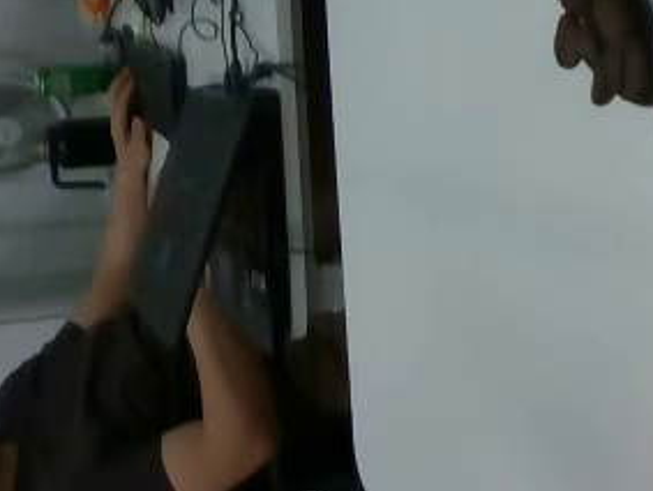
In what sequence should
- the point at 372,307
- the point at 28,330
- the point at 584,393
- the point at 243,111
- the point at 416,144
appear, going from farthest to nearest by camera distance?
1. the point at 28,330
2. the point at 243,111
3. the point at 372,307
4. the point at 416,144
5. the point at 584,393

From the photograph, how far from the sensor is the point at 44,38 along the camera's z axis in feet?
9.183

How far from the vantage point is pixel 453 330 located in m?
0.709

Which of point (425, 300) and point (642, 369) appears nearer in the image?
point (642, 369)

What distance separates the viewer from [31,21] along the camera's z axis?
2791 mm

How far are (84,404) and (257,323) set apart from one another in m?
0.431

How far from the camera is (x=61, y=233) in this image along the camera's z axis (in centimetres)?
289.9

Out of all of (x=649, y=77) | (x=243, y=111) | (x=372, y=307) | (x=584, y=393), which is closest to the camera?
(x=649, y=77)

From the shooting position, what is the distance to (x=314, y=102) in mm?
1297

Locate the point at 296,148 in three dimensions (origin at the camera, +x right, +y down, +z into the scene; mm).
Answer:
(-28, -90, 1295)

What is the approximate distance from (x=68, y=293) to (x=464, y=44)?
7.709ft

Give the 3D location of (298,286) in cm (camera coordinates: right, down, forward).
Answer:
(-2.6, 3.9, 131.5)

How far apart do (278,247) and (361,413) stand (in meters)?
0.437

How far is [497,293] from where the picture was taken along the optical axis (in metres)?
0.648

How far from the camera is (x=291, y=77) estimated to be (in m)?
1.293

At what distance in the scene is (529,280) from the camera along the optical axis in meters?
0.608

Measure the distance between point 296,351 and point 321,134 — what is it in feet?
0.717

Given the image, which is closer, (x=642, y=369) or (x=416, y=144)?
(x=642, y=369)

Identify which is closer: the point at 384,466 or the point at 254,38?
the point at 384,466

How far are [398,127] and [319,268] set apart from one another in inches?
21.99

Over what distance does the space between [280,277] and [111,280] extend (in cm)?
70.0

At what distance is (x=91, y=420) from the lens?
1726mm

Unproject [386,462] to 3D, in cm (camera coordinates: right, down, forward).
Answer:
(3.6, 13.0, 84.8)
